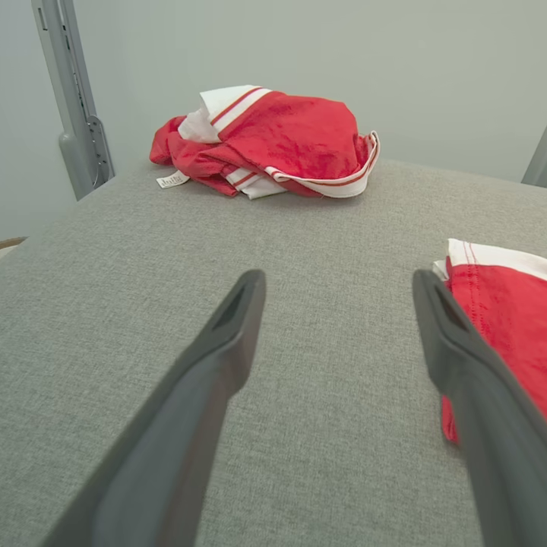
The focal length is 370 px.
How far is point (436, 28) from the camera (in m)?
0.647
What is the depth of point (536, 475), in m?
0.054
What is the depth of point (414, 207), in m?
0.374
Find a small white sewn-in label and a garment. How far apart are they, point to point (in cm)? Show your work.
Small white sewn-in label: pixel (175, 179), depth ≈ 38.5 cm
Garment: pixel (267, 143), depth ≈ 34.9 cm
Gap in the image plane ≈ 10.4 cm
Depth gap = 38.5 - 34.9 = 3.6 cm
Straight-line distance = √(gap in the image plane² + depth gap²) = √(10.4² + 3.6²) = 11.0 cm
